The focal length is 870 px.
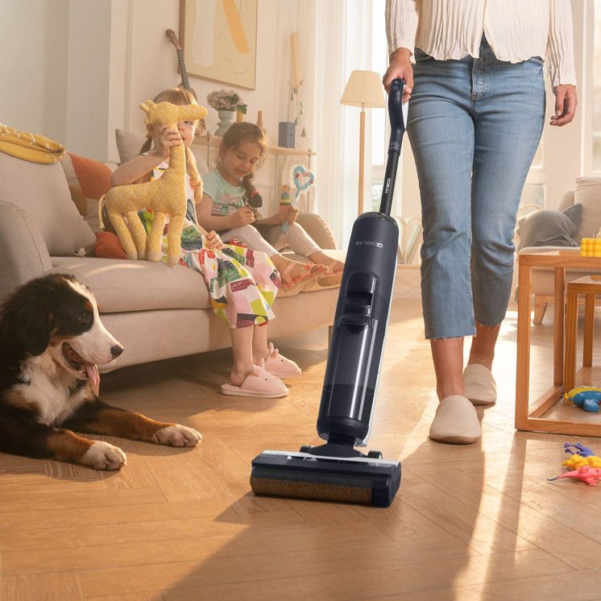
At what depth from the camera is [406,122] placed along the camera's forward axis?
1.92 m

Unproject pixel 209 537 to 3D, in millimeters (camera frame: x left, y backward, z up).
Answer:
(129, -1264, -339)

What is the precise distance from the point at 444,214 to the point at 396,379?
100 centimetres

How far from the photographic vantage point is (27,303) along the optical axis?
5.63ft

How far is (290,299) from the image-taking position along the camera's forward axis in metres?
2.85

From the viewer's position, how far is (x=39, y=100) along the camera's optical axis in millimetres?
4503

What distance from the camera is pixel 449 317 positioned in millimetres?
1885

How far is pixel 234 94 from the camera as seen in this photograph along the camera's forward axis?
15.8 ft

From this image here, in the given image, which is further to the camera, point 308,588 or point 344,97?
point 344,97

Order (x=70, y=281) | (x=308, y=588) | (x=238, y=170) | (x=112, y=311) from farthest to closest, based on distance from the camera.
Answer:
1. (x=238, y=170)
2. (x=112, y=311)
3. (x=70, y=281)
4. (x=308, y=588)

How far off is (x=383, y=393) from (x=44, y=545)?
142 cm

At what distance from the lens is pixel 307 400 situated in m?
2.37

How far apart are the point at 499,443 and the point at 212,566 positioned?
906mm

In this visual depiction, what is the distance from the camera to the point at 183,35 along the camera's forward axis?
464 cm

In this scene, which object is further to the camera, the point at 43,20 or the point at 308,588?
the point at 43,20

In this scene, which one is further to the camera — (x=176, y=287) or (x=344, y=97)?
(x=344, y=97)

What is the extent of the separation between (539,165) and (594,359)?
3086 mm

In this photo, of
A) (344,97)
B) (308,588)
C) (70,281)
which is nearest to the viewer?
(308,588)

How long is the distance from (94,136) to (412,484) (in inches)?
125

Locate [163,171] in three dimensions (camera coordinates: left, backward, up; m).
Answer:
(0.39, -2.47, 0.37)

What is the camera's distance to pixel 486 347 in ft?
7.51

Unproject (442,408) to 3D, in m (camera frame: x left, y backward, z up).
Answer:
(-0.31, -1.89, -0.23)

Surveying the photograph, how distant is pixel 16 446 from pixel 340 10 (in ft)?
15.2
